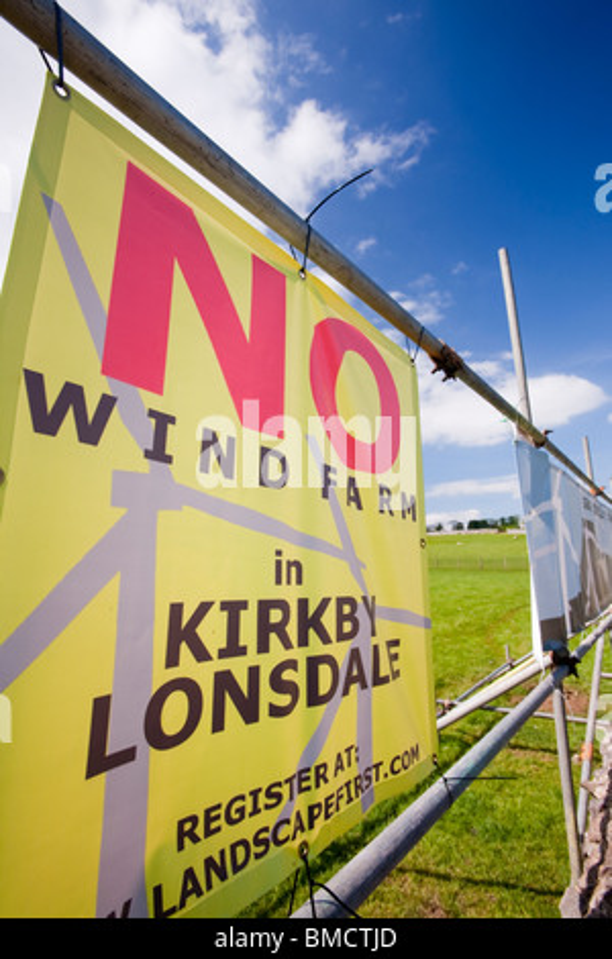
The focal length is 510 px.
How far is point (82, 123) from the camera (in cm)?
81.4
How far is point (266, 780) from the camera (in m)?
0.894
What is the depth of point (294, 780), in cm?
93.1
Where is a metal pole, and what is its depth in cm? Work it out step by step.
Position in the image: (555, 696)
Edge pixels: (500, 249), (574, 880)
Size in the image = √((574 - 500)² + (880 - 249)²) = 635 px
True size ≈ 240.0 cm
Distance from the camera = focal length · true size / size in the image = 510 · 240.0 / 635 = 192.8 cm
